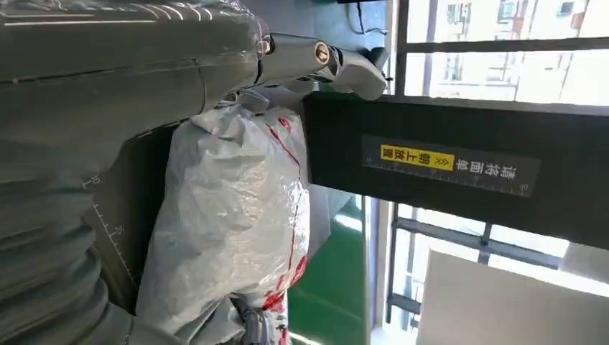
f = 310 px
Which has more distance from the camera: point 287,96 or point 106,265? Point 287,96
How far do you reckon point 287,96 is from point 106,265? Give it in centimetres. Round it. 23 cm
